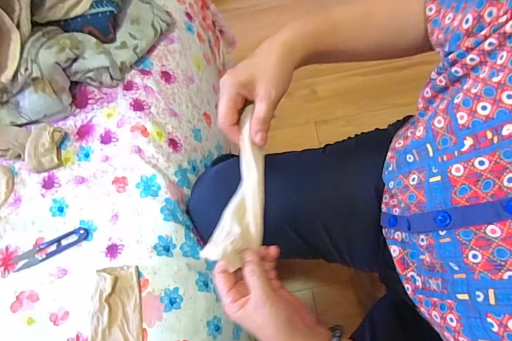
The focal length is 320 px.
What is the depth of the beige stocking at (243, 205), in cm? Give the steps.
Edges: (253, 107), (208, 261)
Physical span ≈ 17.6 cm
Apparent span = √((253 − 208)² + (261 − 107)²) = 160 px
Distance = focal length × physical span / apparent span = 320 × 17.6 / 160 = 35.2 cm
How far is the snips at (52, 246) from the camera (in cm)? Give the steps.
Edges: (15, 266), (89, 230)
Physical span ≈ 11.1 cm
Apparent span = √((89 − 15)² + (266 − 230)²) = 82 px
Distance = focal length × physical span / apparent span = 320 × 11.1 / 82 = 43.3 cm
